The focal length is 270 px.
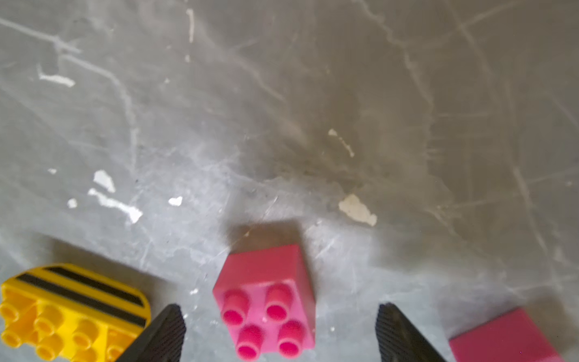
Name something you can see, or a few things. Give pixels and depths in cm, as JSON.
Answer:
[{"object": "pink brick", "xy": [265, 315], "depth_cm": 9.8}]

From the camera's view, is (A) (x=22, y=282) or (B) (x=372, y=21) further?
(A) (x=22, y=282)

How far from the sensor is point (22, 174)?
11.3 centimetres

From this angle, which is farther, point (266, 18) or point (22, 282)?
point (22, 282)

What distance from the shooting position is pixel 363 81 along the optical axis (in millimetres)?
87

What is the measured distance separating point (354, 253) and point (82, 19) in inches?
4.98

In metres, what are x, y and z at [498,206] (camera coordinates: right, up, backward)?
(0.072, -0.008, -0.100)

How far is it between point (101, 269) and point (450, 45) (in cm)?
16.5

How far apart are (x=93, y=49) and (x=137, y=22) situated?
0.020 metres

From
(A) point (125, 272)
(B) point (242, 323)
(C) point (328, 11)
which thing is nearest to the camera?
(C) point (328, 11)

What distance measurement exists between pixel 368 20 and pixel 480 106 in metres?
0.043

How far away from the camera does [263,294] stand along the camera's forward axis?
0.327ft

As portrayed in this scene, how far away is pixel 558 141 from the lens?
0.090 metres

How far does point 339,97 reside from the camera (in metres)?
0.090

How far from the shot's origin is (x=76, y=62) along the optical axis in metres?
0.092

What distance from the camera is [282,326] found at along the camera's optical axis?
0.340 ft

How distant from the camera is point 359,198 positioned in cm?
10.3

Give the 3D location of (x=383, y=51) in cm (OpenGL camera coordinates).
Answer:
(2.9, 3.7, -8.4)
